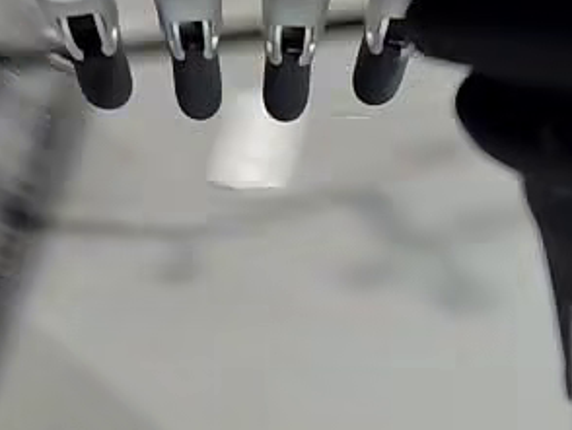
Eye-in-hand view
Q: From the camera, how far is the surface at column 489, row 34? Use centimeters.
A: 6.5 centimeters
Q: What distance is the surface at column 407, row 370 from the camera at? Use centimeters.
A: 59.2 centimeters
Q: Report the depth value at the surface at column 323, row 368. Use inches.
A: 24.6 inches
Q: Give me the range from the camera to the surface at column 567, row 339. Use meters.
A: 0.085 meters
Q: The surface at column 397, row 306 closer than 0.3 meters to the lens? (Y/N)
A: N
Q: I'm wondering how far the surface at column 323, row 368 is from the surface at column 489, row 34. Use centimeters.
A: 58.9 centimeters
